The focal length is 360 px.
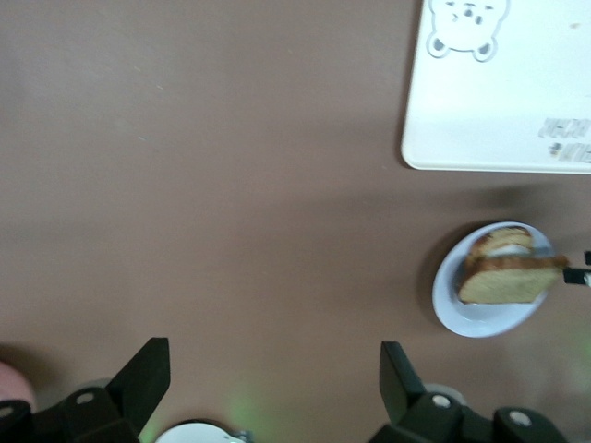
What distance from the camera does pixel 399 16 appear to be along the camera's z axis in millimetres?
471

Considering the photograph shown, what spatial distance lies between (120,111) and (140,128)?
0.103 ft

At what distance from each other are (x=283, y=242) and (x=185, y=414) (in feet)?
1.218

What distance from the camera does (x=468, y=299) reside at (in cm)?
59.8

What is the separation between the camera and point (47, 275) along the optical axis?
1.688 feet

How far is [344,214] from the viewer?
555mm

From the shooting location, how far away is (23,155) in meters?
0.458

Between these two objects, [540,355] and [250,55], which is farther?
[540,355]

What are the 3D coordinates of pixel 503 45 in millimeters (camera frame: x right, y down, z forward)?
(291, -255, 502)

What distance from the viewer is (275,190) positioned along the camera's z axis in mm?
525

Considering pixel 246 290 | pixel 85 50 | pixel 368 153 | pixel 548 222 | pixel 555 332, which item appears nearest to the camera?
pixel 85 50

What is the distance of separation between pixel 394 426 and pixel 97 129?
500mm

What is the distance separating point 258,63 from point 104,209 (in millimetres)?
289

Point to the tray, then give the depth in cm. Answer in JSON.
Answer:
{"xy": [499, 101], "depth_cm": 52.9}

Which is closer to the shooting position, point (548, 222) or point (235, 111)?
point (235, 111)

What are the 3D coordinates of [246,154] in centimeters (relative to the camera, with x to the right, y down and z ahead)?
(-7.3, -9.9, 50.1)

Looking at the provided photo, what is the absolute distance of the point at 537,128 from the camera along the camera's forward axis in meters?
0.554

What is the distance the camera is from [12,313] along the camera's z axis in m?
0.525
